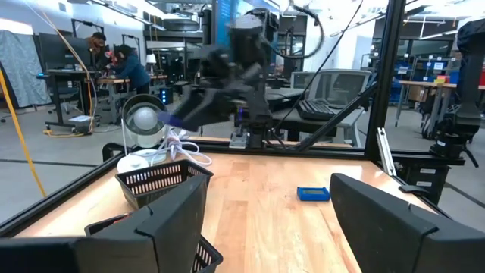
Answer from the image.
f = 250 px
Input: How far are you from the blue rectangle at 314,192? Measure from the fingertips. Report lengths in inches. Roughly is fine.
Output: 17
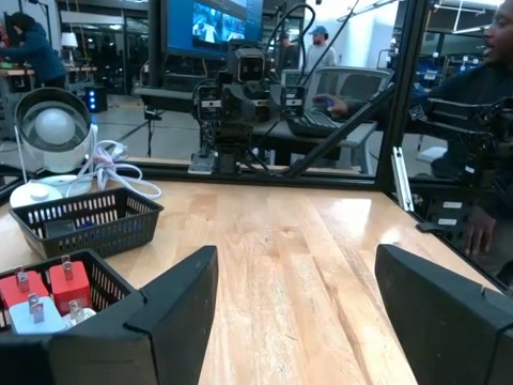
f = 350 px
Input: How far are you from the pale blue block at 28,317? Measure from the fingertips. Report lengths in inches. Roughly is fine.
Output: 9
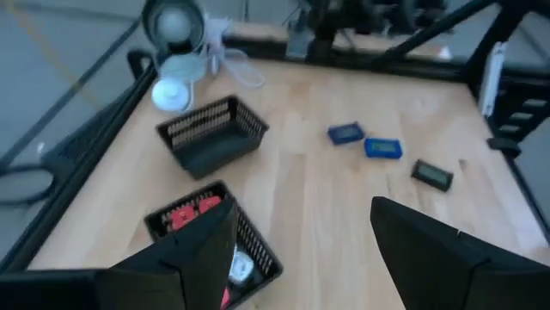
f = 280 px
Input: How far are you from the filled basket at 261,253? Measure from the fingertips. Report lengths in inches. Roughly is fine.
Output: 10
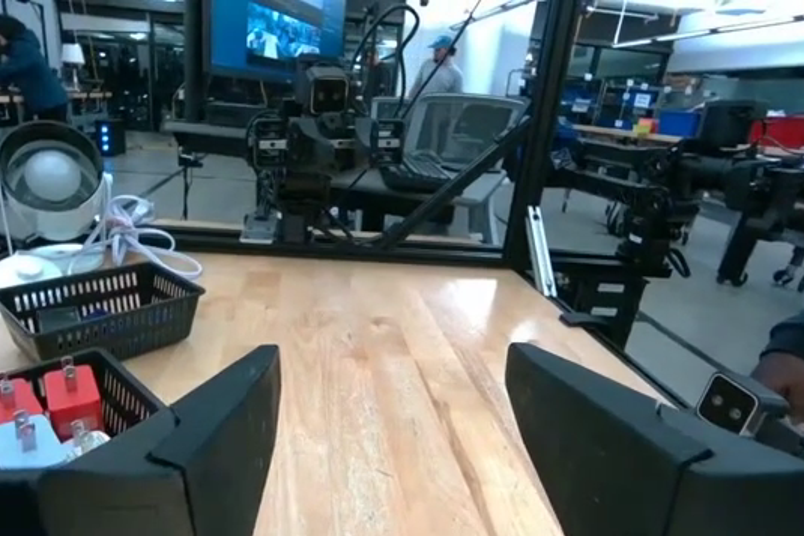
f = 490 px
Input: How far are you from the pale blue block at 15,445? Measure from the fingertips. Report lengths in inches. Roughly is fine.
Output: 9
